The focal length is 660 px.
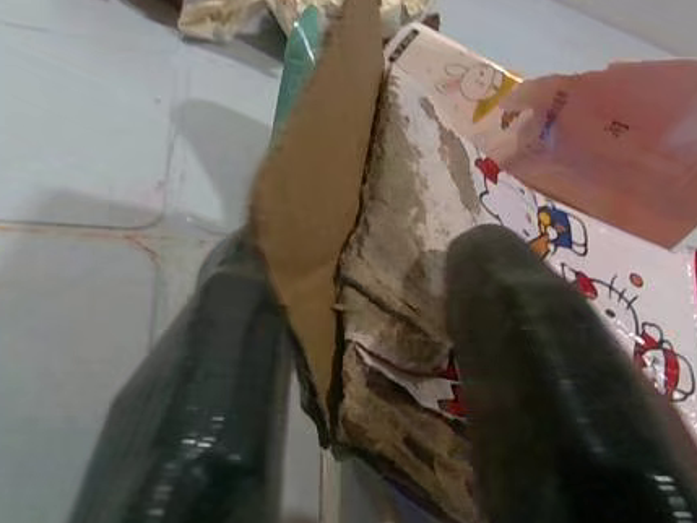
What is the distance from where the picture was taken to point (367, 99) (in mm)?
115

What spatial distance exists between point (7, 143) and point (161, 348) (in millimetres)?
122

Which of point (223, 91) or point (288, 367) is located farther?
point (223, 91)

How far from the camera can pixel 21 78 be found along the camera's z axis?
0.639 ft

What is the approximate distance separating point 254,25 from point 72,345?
0.19 meters

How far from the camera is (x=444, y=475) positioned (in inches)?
4.25

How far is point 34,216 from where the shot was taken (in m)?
0.15

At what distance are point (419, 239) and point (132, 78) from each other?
0.488 ft

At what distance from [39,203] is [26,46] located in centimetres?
8.9

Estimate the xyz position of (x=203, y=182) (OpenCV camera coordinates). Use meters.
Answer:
(-0.042, -0.023, 0.186)

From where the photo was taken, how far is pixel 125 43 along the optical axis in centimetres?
23.9

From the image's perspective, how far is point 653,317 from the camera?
15.4 centimetres

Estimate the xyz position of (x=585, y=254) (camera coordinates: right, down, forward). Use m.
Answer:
(0.056, -0.002, 0.158)

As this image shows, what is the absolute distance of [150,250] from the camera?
0.16 meters

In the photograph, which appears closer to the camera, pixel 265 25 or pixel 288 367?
pixel 288 367

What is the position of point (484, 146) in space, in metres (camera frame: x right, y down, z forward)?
(0.047, -0.040, 0.231)

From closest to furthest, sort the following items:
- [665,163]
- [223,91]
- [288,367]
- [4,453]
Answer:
[288,367]
[4,453]
[665,163]
[223,91]

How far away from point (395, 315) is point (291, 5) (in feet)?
0.65

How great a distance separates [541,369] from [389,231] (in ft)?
0.15

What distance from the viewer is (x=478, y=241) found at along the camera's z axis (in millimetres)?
104

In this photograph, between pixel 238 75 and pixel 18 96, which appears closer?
pixel 18 96

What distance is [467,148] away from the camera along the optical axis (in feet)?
0.55

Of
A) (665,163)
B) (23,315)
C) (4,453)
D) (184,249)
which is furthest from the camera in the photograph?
(665,163)
